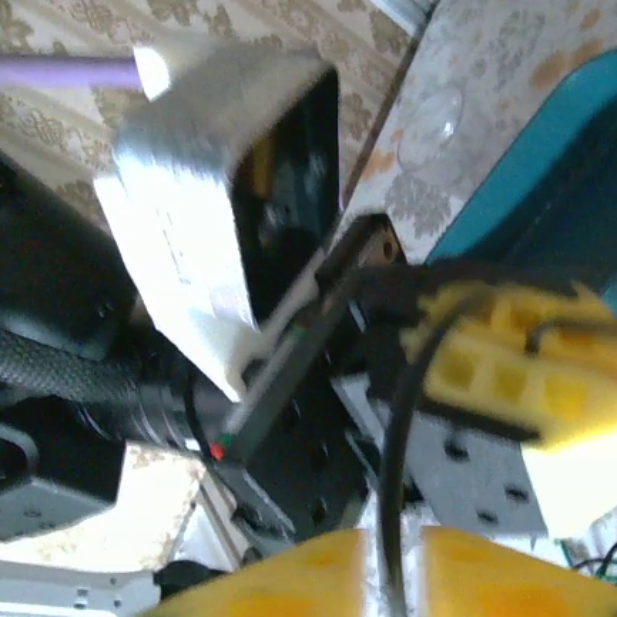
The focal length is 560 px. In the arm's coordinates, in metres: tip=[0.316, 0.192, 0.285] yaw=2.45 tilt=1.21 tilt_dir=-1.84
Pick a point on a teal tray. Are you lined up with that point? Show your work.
Teal tray: at (597, 171)
Spot straight below the gripper: right of the image
Gap right in the image ≈ -0.027 m
Gap up in the image ≈ 0.326 m
Image right, in the arm's axes = (cos(yaw), sin(yaw)) = (cos(2.45), sin(2.45)) = (-0.770, 0.638)
Image up, in the arm's axes = (-sin(yaw), cos(yaw)) = (-0.638, -0.770)
Move = gap right · image right + gap up · image up = -0.027 · (-0.770, 0.638) + 0.326 · (-0.638, -0.770) = (-0.187, -0.268) m
Goal = tip + move = (0.316, 0.192) + (-0.187, -0.268) = (0.129, -0.076) m
Distance to move = √((-0.187)² + (-0.268)²) = 0.327 m
Lined up (within 0.02 m)? 0.327 ≥ 0.02, so no
